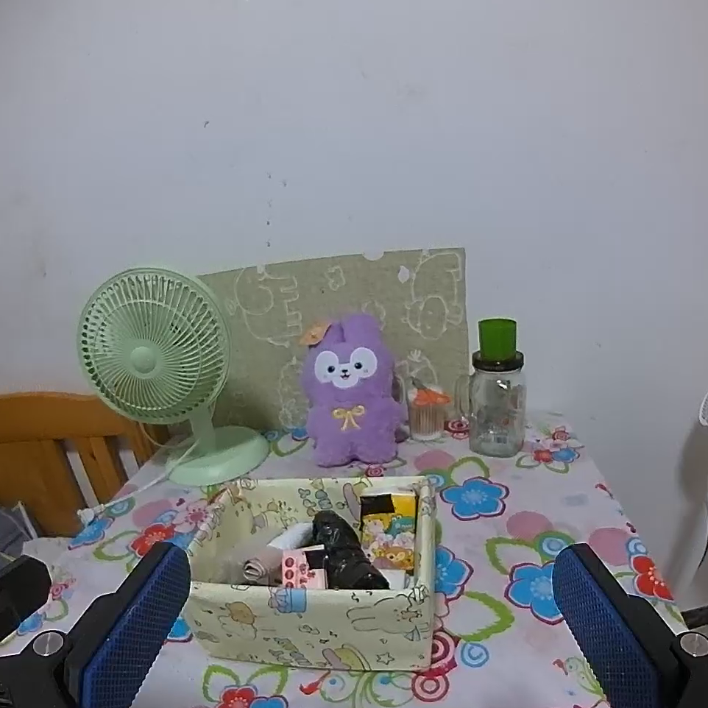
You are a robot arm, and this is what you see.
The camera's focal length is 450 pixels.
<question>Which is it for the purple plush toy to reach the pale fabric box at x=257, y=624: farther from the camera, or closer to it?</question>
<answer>closer</answer>
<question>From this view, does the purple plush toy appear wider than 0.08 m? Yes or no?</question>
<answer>yes</answer>
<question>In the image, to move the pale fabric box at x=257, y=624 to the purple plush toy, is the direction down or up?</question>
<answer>up</answer>
